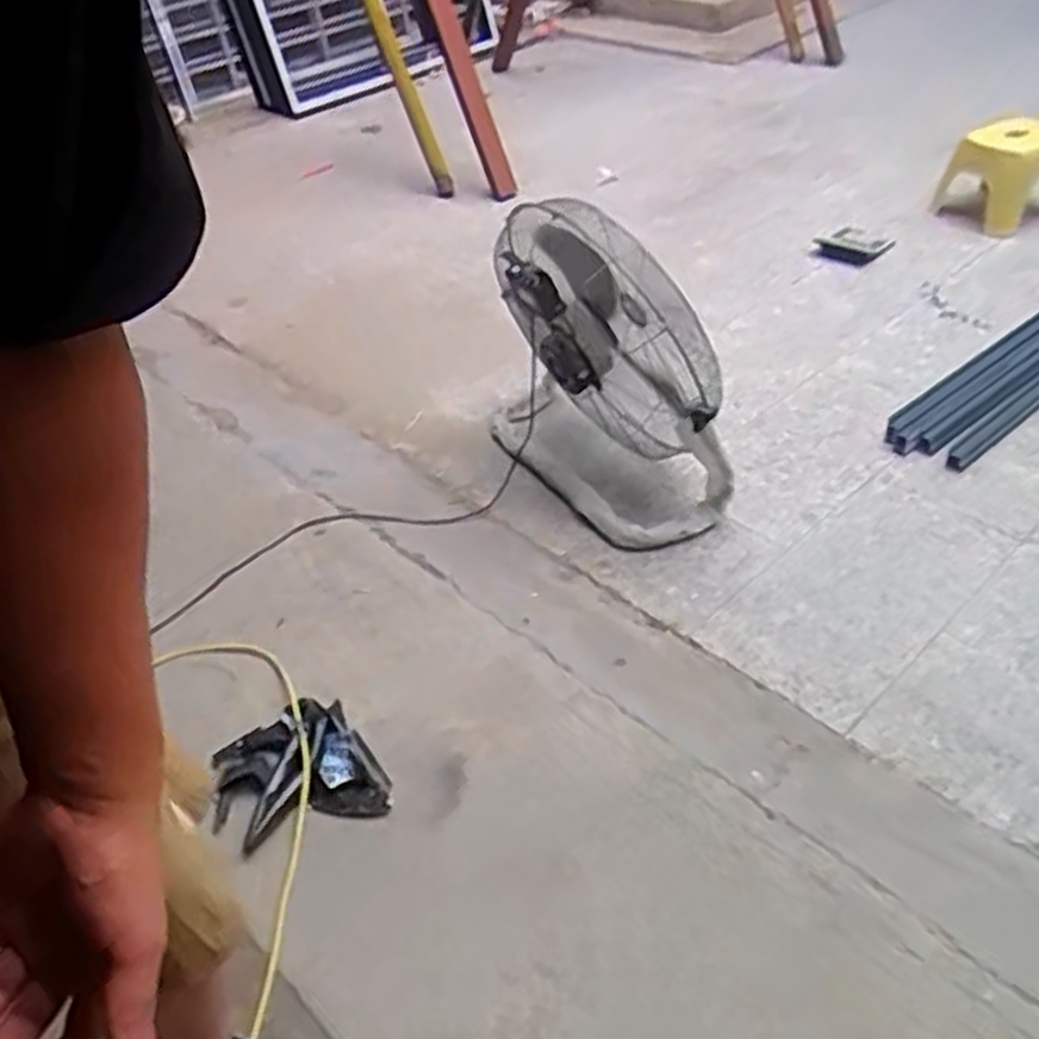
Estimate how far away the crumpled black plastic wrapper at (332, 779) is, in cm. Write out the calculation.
Opposite edges: (211, 828), (389, 776)
Physical size ≈ 26.0 cm
Size in the image = √((389 − 211)² + (828 − 776)²) = 185 px
Focal length ≈ 940 px
Distance = focal length × physical size ÷ size in the image = 940 × 26.0 ÷ 185 = 132.1 cm
